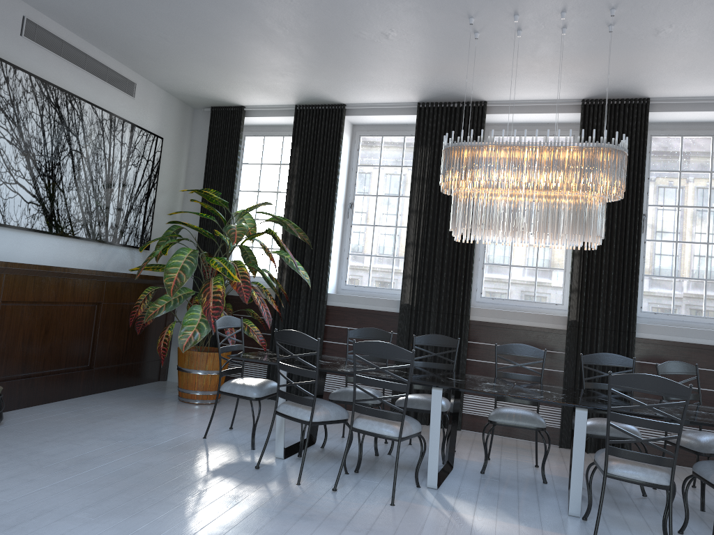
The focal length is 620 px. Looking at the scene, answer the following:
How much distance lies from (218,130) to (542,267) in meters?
4.03

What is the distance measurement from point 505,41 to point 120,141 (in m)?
3.84

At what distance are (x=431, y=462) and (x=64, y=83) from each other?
4.43 meters

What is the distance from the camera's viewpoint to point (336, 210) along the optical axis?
6.93 metres

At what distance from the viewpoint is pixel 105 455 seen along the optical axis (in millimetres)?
4127

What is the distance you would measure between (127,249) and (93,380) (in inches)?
54.0

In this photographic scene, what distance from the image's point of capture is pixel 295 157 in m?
6.98

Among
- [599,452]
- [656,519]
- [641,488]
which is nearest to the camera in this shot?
[599,452]

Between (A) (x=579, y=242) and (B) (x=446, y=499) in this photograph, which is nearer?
(B) (x=446, y=499)

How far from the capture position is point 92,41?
569cm

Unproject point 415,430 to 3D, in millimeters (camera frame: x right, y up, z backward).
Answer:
(372, -1203, -3949)

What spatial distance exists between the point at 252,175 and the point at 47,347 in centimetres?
314

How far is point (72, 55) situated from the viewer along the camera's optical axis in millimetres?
5532

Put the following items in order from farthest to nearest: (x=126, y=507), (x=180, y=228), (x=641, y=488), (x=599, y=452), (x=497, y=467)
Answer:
(x=180, y=228) → (x=497, y=467) → (x=641, y=488) → (x=599, y=452) → (x=126, y=507)

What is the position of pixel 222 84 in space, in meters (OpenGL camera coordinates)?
(-1.44, 1.68, -6.57)

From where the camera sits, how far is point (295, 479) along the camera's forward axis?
13.1 ft

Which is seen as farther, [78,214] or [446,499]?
[78,214]

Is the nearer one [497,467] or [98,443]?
[98,443]

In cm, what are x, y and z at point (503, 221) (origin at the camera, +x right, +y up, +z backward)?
(101, 14, -425)

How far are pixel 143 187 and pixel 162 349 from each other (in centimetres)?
185

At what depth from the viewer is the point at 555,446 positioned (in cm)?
573

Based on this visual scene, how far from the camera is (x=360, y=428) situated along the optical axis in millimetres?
3865

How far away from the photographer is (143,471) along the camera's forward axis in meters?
3.87
